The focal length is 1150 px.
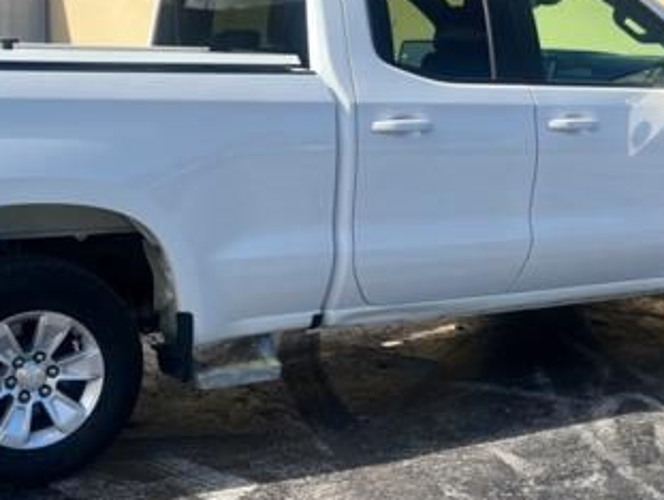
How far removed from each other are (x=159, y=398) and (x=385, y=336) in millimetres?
1572

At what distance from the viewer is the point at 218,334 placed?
445 centimetres

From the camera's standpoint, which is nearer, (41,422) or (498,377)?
(41,422)

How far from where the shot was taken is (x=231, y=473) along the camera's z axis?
446cm

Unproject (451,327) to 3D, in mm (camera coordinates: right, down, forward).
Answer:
(679, 445, 6614)

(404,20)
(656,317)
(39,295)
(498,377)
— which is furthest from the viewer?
(656,317)

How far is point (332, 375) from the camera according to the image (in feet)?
18.7

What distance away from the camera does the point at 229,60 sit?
4329mm

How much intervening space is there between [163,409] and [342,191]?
141 cm

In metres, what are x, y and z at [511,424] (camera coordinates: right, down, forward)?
(0.79, 0.77, 5.11)

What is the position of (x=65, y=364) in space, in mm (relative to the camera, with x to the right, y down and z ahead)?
(-988, 423, 4187)

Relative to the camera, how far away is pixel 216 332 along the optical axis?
4434 mm

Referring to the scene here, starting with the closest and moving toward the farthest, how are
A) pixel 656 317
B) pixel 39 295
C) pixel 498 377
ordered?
pixel 39 295, pixel 498 377, pixel 656 317

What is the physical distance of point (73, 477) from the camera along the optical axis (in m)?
4.34

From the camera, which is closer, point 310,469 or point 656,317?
point 310,469

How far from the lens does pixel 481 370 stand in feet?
19.2

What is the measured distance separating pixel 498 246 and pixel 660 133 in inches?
40.6

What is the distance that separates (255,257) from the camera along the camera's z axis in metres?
4.40

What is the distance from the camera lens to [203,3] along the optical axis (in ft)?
18.2

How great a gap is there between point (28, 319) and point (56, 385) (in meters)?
0.28

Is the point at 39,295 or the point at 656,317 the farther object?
the point at 656,317

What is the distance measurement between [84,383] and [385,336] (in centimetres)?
250

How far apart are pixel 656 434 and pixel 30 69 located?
9.97 feet
